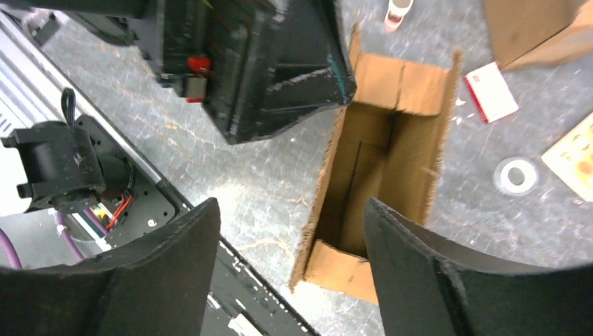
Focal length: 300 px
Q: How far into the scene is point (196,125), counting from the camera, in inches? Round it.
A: 17 in
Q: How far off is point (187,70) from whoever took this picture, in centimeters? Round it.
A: 12 cm
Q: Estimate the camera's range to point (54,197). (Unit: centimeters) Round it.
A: 29 cm
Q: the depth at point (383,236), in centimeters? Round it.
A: 12 cm
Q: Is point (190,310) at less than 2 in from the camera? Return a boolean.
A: false
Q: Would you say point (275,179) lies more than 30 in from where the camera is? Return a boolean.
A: false
